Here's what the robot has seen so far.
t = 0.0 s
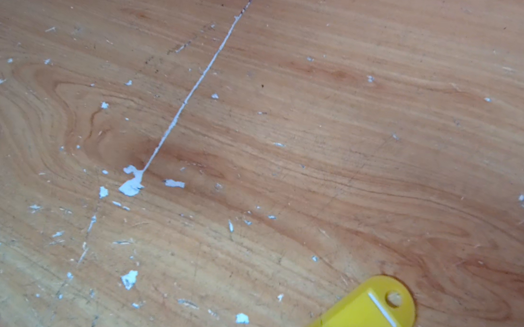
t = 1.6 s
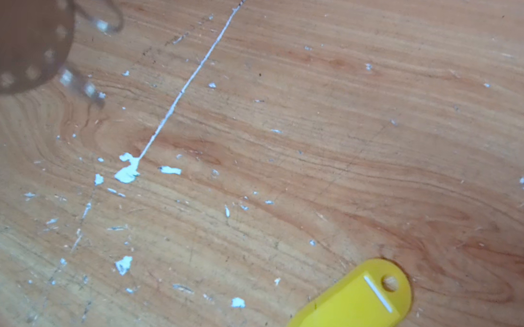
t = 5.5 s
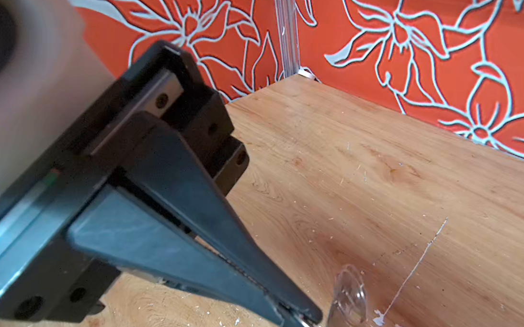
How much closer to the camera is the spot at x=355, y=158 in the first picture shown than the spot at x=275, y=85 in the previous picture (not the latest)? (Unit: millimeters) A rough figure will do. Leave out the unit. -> 31
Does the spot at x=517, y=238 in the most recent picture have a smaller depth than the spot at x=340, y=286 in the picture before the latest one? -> No.
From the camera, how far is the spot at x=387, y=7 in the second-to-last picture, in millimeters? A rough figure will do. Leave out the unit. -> 195
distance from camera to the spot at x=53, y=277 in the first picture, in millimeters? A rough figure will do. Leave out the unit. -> 145
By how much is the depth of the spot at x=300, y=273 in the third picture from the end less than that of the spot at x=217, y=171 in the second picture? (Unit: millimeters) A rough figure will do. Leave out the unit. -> 30
